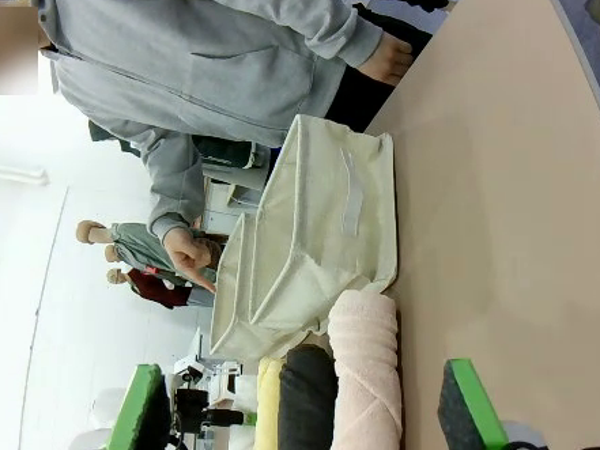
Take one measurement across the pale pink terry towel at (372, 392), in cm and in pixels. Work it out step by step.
True span: about 6.6 cm
Edges: (338, 392), (400, 392)
Span in pixels = 400 - 338 = 62 px
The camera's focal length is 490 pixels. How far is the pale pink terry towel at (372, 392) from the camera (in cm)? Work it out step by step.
Depth = focal length * true span / span in pixels = 490 * 6.6 / 62 = 52.2 cm
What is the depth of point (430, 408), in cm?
46.1
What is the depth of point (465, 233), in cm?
46.3
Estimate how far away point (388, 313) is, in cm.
53.4
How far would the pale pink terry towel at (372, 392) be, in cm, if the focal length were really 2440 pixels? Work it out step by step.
Depth = focal length * true span / span in pixels = 2440 * 6.6 / 62 = 259.7 cm
